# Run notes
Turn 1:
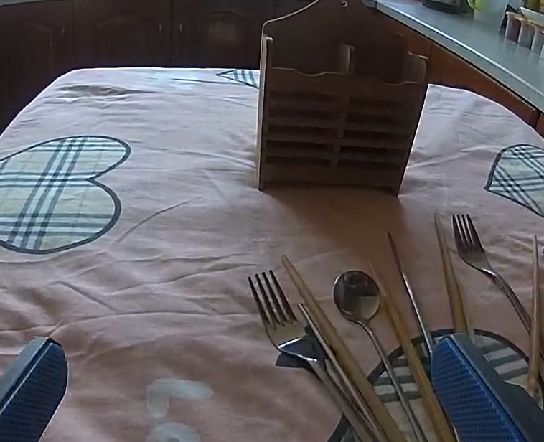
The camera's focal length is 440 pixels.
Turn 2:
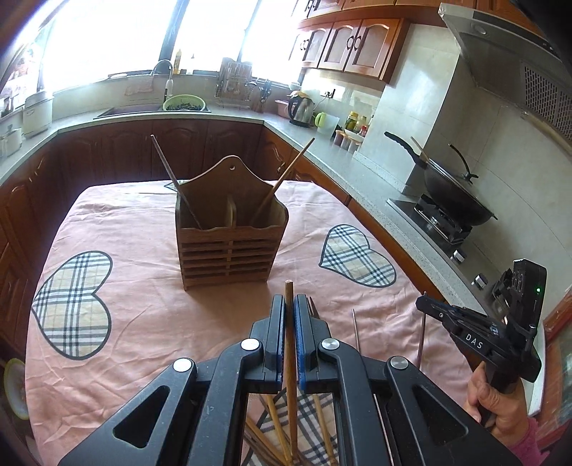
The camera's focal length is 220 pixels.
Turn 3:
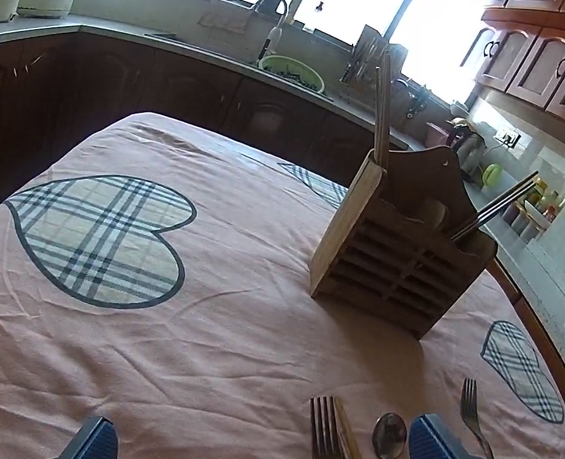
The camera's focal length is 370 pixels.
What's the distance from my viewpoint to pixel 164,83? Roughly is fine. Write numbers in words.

one hundred twenty-nine centimetres

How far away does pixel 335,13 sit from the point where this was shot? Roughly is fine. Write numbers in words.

one hundred seventy-two centimetres

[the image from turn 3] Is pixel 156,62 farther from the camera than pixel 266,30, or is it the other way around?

pixel 266,30

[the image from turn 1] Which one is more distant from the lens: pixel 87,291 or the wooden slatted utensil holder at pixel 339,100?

the wooden slatted utensil holder at pixel 339,100

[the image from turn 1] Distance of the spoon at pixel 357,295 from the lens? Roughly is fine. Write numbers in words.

twenty-eight centimetres

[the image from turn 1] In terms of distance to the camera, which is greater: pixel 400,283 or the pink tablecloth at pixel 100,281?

pixel 400,283

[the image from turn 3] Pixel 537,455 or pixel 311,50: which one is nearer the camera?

pixel 537,455

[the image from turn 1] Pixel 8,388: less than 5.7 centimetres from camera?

no

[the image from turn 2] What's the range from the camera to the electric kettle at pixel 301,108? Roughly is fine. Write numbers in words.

one hundred forty-one centimetres

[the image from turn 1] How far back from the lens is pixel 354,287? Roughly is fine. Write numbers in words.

twenty-eight centimetres

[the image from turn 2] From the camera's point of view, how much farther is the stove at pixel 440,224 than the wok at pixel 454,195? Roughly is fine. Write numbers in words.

thirteen centimetres

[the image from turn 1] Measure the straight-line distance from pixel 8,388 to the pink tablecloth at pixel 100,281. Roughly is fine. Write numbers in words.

seventeen centimetres

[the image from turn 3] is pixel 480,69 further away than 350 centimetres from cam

no

